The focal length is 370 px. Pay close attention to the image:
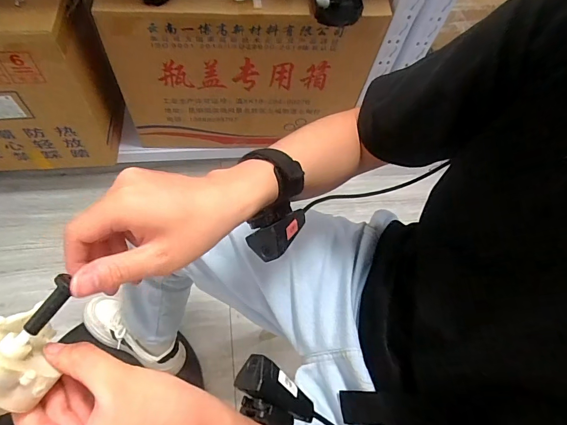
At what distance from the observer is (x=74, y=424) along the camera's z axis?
0.25 m

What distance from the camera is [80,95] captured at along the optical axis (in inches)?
31.87

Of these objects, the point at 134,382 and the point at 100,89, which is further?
the point at 100,89

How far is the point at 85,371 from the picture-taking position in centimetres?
23.2

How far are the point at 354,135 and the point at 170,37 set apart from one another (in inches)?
20.65

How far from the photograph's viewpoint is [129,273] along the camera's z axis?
228 mm

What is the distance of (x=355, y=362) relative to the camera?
1.431 feet

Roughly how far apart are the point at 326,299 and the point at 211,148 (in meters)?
0.71

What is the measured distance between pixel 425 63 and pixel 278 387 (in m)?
0.32

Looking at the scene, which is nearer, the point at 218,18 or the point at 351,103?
the point at 218,18

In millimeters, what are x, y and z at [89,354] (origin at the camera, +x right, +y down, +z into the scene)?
(-125, 90, 238)

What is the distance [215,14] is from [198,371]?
0.80m

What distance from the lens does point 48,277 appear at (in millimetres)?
1022

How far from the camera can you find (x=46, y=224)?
3.629 feet

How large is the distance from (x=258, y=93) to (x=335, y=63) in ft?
0.65

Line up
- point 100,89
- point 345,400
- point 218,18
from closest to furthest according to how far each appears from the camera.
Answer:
point 345,400 < point 218,18 < point 100,89

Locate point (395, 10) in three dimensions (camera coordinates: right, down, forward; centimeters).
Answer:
(21.5, -39.6, 71.2)

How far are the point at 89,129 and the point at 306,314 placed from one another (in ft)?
2.46

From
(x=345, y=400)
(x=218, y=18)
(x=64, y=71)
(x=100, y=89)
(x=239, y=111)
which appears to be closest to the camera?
(x=345, y=400)

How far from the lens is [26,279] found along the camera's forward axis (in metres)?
1.01

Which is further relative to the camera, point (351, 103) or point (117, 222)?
point (351, 103)

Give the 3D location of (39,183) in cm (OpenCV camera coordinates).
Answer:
(-79.5, -9.7, 113.9)

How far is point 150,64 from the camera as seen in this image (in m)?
0.78
